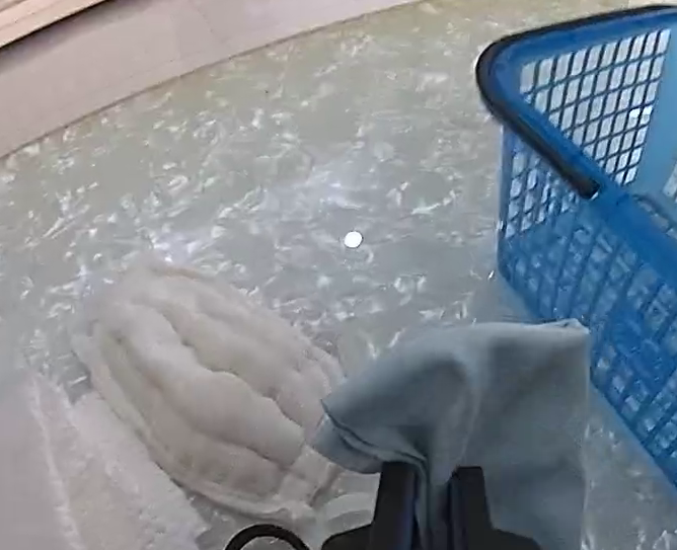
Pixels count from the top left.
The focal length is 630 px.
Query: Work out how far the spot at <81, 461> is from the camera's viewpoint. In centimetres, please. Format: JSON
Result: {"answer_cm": 23.6}
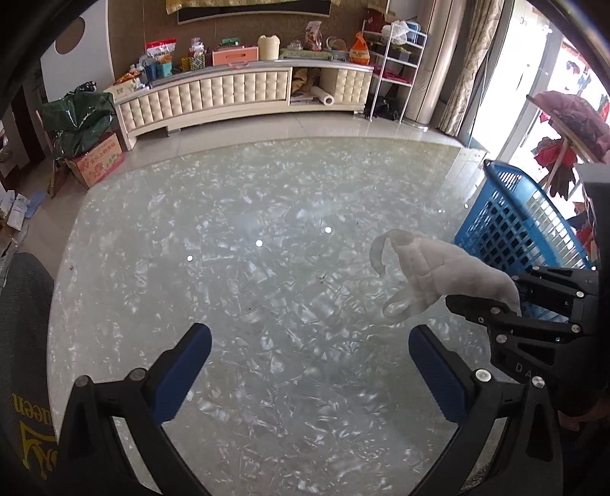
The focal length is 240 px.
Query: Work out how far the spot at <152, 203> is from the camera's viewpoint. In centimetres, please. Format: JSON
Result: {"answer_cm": 28.0}
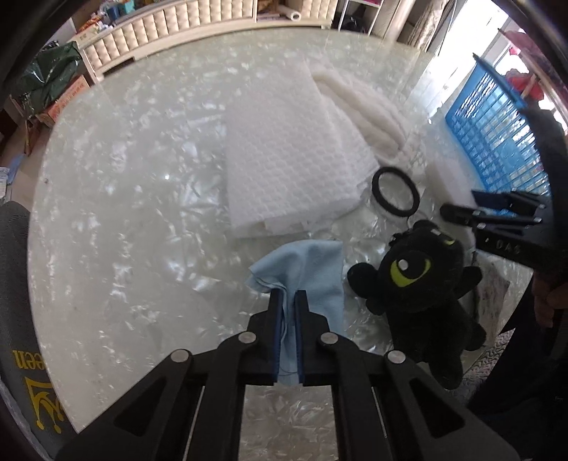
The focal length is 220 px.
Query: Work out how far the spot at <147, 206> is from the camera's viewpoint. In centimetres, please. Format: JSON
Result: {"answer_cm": 14.0}
